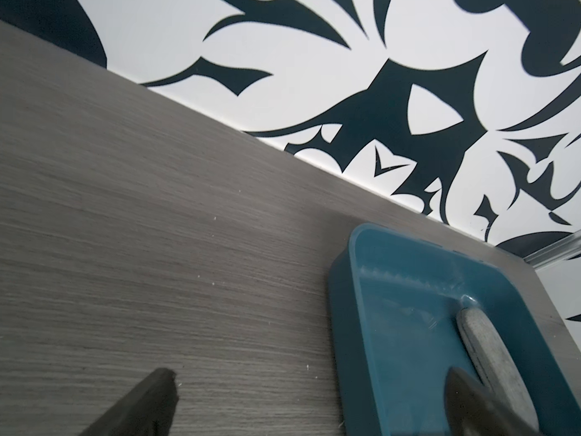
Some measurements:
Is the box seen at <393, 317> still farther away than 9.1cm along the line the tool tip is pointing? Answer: Yep.
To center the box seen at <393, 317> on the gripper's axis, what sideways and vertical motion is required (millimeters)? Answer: Right: 123mm / down: 174mm.
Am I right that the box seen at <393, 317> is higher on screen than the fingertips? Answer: Yep.
